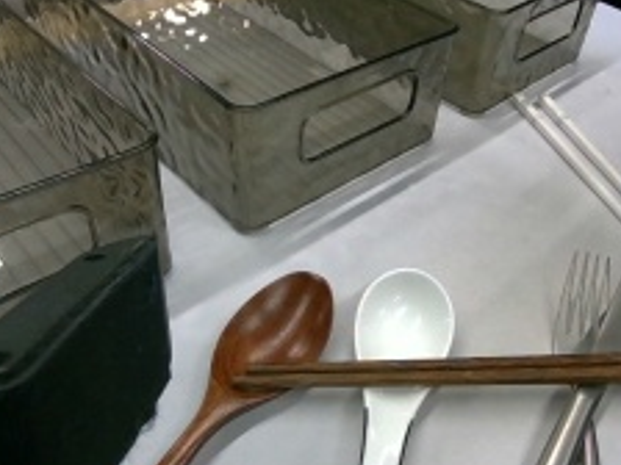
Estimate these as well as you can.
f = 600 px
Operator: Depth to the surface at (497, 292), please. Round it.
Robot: about 0.29 meters
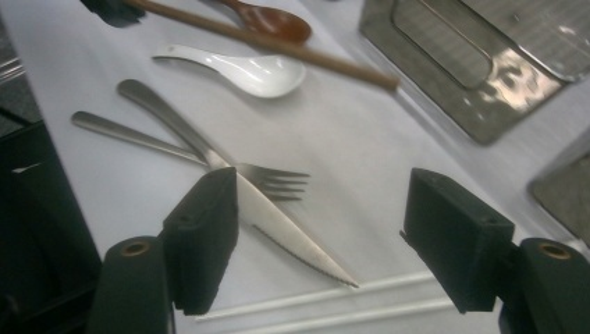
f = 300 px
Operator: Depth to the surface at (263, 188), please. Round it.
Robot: about 0.21 meters
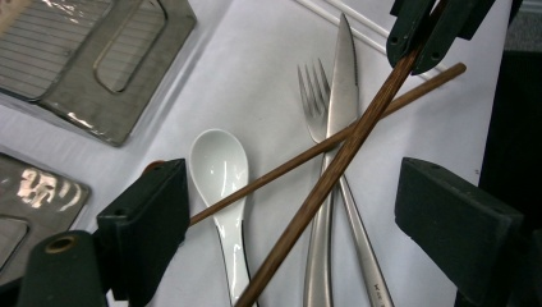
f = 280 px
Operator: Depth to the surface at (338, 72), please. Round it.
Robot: about 0.21 meters
